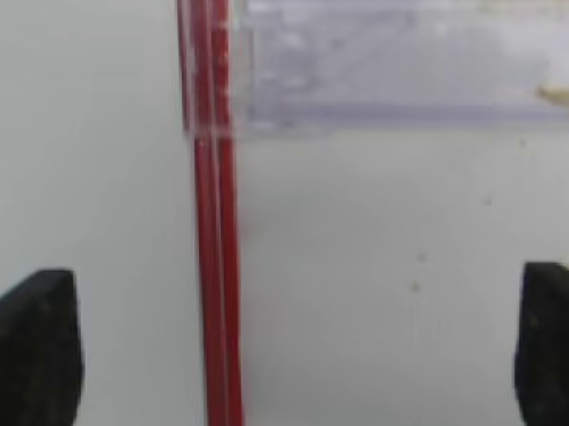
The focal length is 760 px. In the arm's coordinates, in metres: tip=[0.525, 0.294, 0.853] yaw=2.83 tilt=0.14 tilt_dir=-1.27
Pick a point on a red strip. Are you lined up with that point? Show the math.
Red strip: at (210, 182)
Where the gripper would land: (319, 169)
Offset right in the picture: about -0.029 m
Offset up in the picture: about -0.004 m
Picture right, in the arm's axes = (cos(yaw), sin(yaw)) = (cos(2.83), sin(2.83)) = (-0.952, 0.307)
Picture up, in the arm's axes = (-sin(yaw), cos(yaw)) = (-0.307, -0.952)
Move = offset right * picture right + offset up * picture up = -0.029 * (-0.952, 0.307) + (-0.004) * (-0.307, -0.952) = (0.029, -0.005) m
Target = tip + move = (0.525, 0.294) + (0.029, -0.005) = (0.554, 0.289) m
Length of the move = sqrt(0.029^2 + (-0.005)^2) = 0.029 m
Lined up (within 0.02 m)? 0.029 >= 0.02, so no
